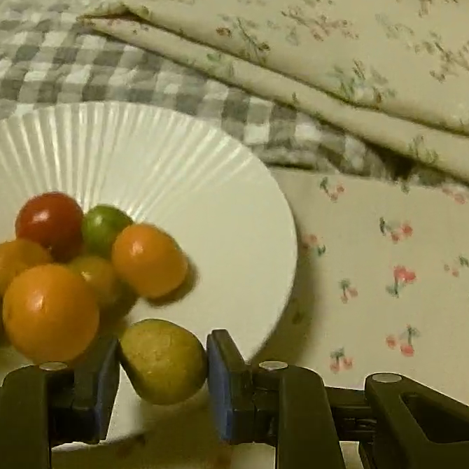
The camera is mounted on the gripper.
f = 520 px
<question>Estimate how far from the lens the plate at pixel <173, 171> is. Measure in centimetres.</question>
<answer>Approximately 27.9 centimetres.</answer>
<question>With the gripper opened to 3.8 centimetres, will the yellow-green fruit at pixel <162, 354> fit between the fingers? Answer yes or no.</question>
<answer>yes</answer>
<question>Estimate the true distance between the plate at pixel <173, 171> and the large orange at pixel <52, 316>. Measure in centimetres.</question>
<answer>About 11.5 centimetres.</answer>
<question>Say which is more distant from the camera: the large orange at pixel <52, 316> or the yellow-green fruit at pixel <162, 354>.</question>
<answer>My answer is the large orange.</answer>
